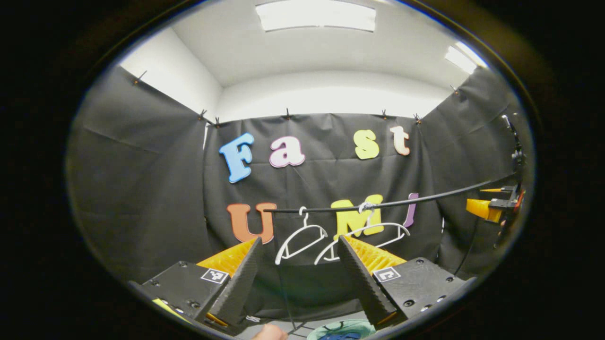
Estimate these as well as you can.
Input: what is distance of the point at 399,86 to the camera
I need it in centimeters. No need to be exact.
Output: Approx. 165 centimeters
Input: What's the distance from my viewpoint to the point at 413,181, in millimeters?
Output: Approx. 852 millimeters
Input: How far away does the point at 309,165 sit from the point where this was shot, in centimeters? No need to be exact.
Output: Approx. 95 centimeters
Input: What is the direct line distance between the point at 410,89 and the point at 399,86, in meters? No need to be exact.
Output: Approx. 0.21 meters
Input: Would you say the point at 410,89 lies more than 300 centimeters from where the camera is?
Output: No
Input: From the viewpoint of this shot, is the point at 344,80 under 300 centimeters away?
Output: Yes
